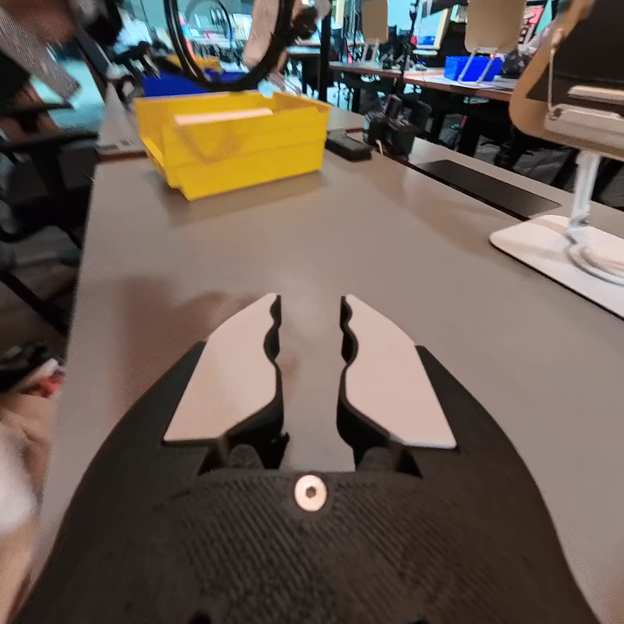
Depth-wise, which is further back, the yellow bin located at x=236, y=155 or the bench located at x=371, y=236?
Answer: the yellow bin
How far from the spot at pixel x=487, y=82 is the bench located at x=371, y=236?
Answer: 2068 millimetres
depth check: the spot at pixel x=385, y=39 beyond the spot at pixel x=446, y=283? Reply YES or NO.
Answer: YES
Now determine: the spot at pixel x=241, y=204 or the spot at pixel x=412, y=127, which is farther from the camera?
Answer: the spot at pixel x=412, y=127
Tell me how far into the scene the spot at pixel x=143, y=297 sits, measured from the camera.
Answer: 269 millimetres
